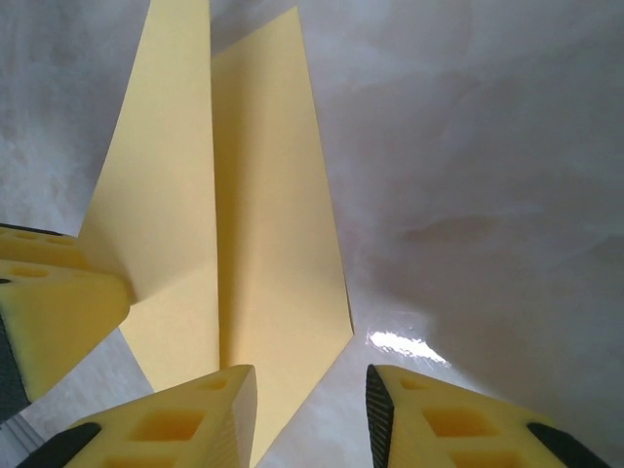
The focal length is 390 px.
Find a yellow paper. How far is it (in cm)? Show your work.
Pixel: (283, 294)
Endpoints: (241, 41), (295, 409)
Apparent size = sqrt((295 - 241)^2 + (409 - 41)^2) = 372 px
True size ≈ 12.9 cm
Depth = focal length * true size / apparent size = 390 * 12.9 / 372 = 13.5 cm
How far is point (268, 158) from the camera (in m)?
0.125
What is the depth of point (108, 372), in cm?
25.2
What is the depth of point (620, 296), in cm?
7.4
